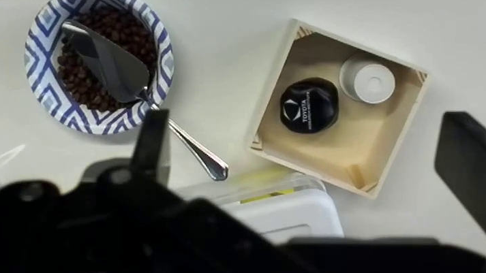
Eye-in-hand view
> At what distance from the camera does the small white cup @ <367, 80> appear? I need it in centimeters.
46.6
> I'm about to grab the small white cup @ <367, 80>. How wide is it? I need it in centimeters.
5.5
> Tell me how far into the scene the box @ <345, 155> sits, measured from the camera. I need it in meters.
0.525
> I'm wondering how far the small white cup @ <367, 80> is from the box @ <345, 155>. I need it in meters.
0.100
